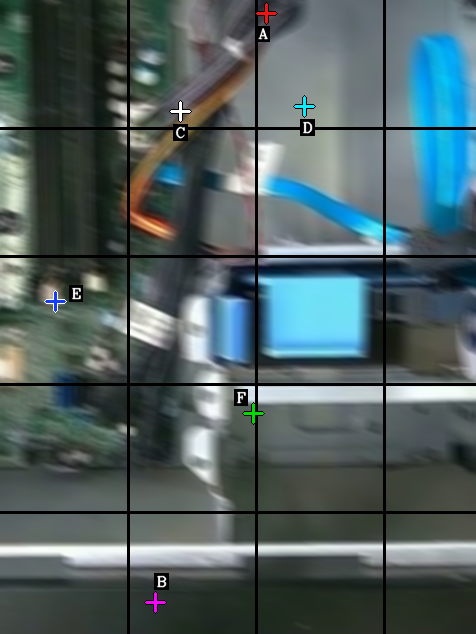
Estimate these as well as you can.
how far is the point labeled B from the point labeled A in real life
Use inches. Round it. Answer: The distance of the point labeled A from the point labeled B is about 8 in.
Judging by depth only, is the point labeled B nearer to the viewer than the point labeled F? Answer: Yes.
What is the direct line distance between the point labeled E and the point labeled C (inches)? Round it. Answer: The Euclidean distance from the point labeled E to the point labeled C measures 4 in.
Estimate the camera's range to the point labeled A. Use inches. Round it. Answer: Along the camera's viewing axis, the point labeled A is 10 in out.
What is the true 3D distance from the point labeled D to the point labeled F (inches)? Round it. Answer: The point labeled D and the point labeled F are 6 in apart.
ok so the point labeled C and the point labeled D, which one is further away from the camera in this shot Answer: Between the point labeled D and the point labeled C, the one that lies farther from the camera is the point labeled D.
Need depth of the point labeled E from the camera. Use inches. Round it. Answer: The point labeled E lies at roughly 11 in from the camera.
